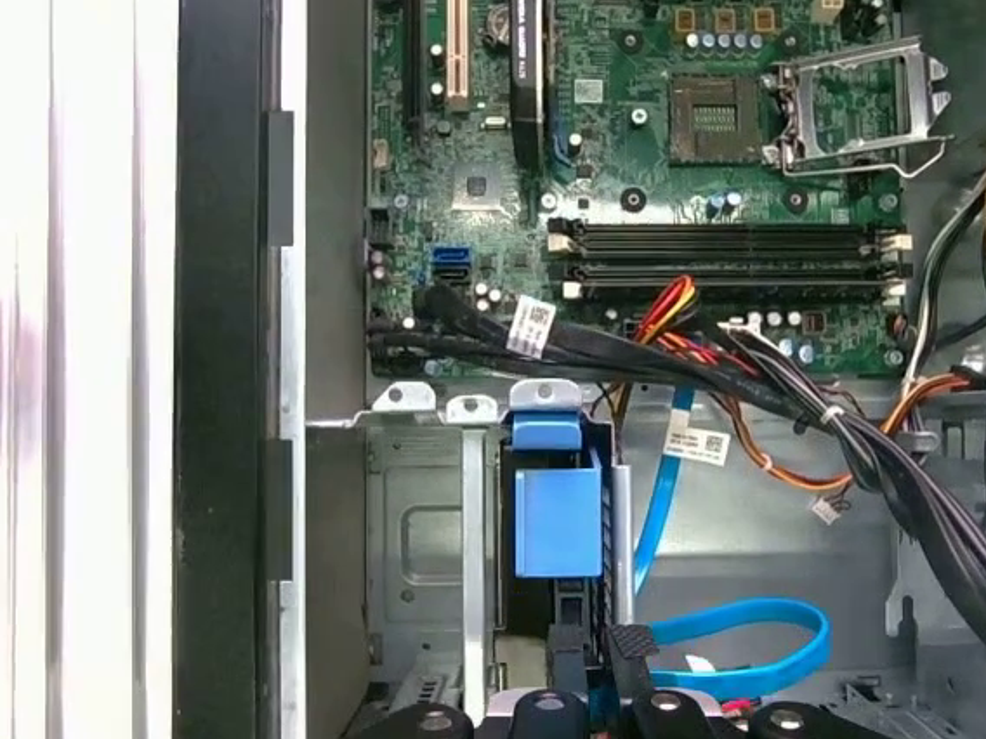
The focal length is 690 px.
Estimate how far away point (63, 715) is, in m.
0.317
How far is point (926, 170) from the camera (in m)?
0.315
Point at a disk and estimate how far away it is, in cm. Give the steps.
Location: (556, 524)
Endpoints: (558, 469), (558, 578)
Size in pixels = 578 - 469 = 109 px
Actual size: about 2.6 cm
Distance from the camera = focal length * actual size / size in pixels = 690 * 2.6 / 109 = 16.5 cm
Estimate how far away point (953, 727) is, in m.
0.285
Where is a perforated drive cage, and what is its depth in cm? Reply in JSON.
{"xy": [419, 561], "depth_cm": 31.8}
